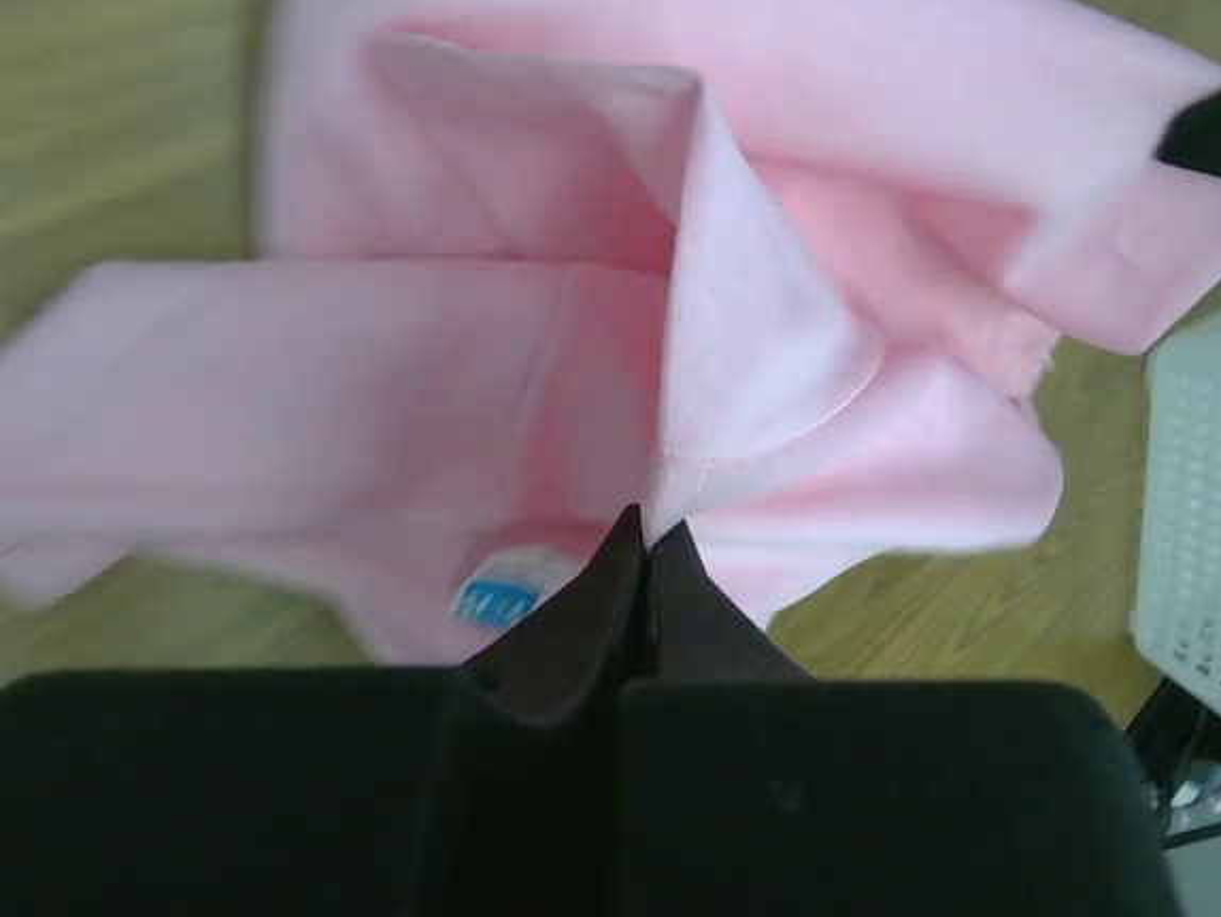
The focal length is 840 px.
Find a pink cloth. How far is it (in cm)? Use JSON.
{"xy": [707, 209], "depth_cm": 14.7}
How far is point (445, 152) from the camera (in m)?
0.190
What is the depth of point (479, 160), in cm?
19.3
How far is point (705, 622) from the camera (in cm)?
9.1
